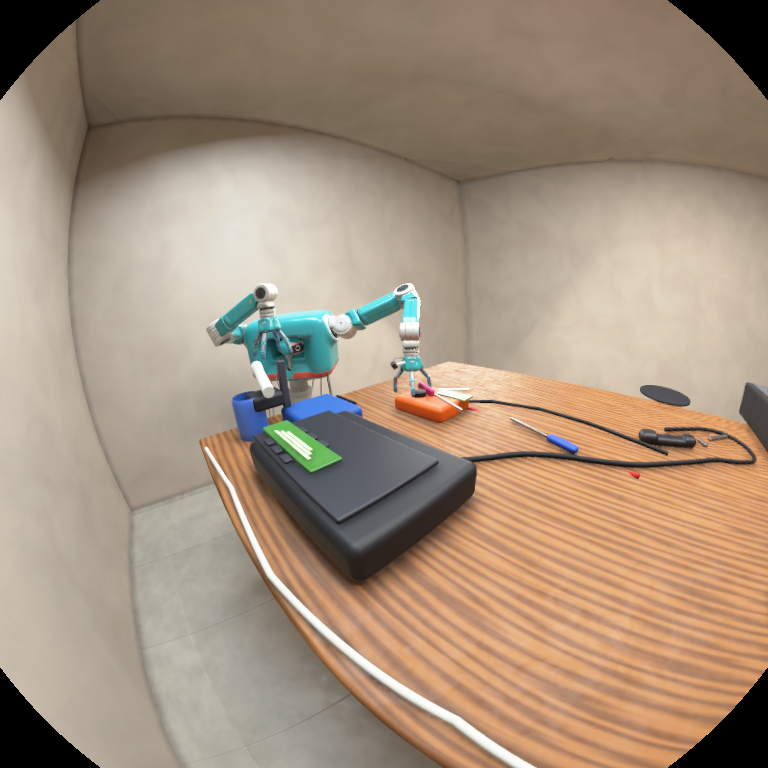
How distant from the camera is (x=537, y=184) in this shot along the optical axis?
7.612 ft

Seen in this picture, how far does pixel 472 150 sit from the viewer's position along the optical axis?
82.82 inches

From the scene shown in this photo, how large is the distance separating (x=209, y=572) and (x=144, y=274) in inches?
67.82

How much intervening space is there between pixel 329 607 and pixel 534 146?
3.349 m

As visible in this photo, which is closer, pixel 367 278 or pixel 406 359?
pixel 406 359

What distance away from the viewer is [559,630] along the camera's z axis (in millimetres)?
235

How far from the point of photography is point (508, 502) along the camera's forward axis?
1.724 ft

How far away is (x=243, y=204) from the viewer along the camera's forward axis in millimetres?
1550

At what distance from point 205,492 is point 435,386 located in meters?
1.714

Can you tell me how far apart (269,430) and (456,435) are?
0.531 metres

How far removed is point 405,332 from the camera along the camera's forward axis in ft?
3.266

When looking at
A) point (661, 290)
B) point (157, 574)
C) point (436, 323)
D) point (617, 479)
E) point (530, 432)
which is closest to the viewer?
point (617, 479)

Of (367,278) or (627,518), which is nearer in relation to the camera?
(627,518)

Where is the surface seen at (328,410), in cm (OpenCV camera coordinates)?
(-16.0, 7.6, 81.6)

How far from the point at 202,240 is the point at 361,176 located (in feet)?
4.931

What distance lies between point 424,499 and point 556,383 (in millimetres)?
1120

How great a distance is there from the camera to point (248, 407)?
826 millimetres

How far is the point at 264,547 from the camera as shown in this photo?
0.439 m

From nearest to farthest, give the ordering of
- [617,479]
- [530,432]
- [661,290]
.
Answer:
[617,479]
[530,432]
[661,290]

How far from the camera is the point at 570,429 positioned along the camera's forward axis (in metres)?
0.786

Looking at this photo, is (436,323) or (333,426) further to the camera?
(436,323)

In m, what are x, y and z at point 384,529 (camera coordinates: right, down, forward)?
(0.001, 0.213, 0.385)

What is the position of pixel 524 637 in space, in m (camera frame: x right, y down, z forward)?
(0.187, 0.337, 0.243)
